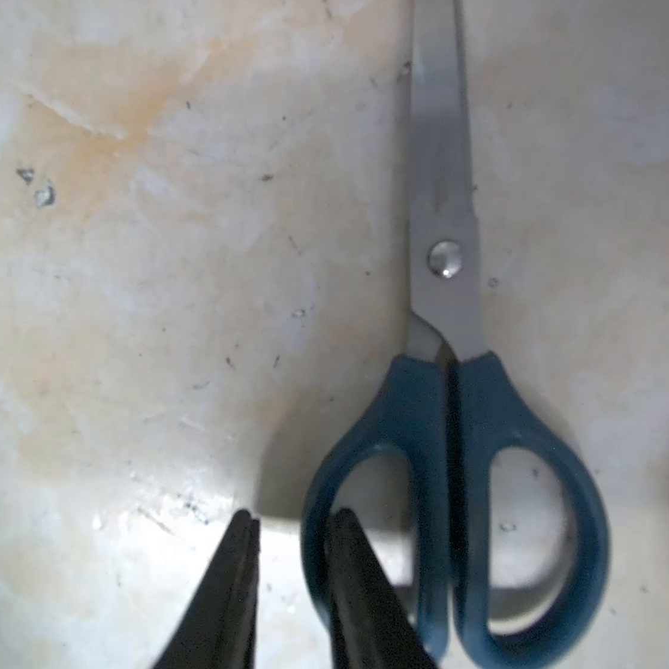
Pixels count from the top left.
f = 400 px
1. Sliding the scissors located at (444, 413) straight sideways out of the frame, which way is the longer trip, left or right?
Left
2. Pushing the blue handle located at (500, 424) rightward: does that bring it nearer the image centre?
No
